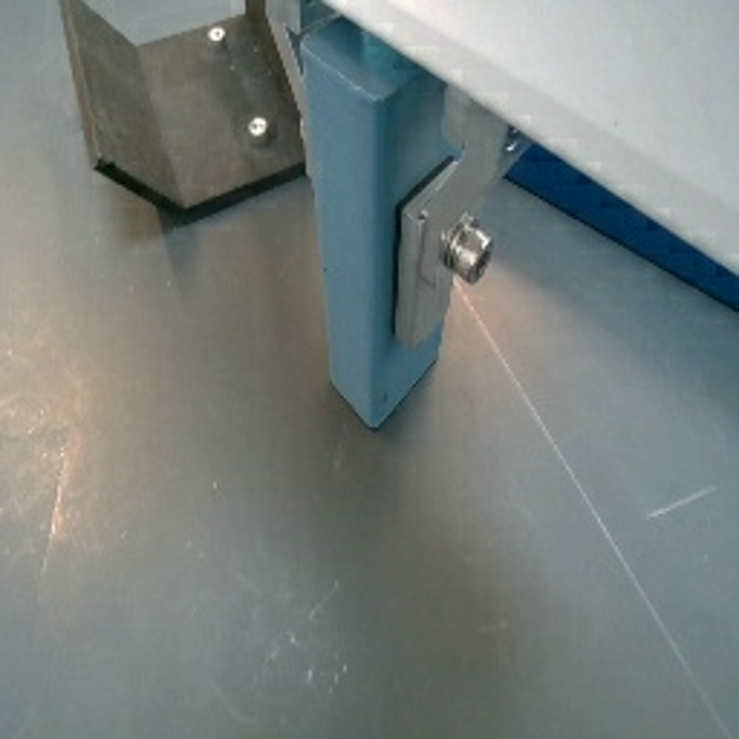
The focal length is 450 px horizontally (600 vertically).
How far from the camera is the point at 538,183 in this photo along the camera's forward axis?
0.728ft

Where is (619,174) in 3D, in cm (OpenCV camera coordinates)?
(3.6, -2.1, 6.3)

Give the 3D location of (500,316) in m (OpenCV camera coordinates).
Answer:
(0.060, -0.017, 0.194)

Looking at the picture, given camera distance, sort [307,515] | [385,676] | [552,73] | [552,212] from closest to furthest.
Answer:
[552,73] → [385,676] → [307,515] → [552,212]

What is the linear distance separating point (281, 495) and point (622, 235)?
179 mm

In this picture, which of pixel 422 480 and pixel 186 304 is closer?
pixel 422 480

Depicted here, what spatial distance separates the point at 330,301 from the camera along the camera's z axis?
0.152 m

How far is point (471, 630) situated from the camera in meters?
0.142

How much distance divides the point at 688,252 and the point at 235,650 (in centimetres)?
21.8

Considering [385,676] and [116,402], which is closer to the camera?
[385,676]

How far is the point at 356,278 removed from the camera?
0.133 m

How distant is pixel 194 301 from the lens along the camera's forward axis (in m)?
0.196

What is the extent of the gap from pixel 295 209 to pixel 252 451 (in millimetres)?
98

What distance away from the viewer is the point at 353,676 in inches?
5.35

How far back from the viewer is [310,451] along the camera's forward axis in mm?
167

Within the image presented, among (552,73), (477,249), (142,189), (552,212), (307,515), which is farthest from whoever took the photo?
(552,212)

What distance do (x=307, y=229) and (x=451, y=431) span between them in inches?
3.95

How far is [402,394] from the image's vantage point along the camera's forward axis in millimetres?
175

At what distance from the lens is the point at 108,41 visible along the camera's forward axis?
241mm

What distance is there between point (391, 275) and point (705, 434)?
0.135m

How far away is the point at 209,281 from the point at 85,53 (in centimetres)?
10.7

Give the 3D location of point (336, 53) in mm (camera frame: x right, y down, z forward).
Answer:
(-6, -53, 101)

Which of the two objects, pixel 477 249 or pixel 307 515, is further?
pixel 307 515
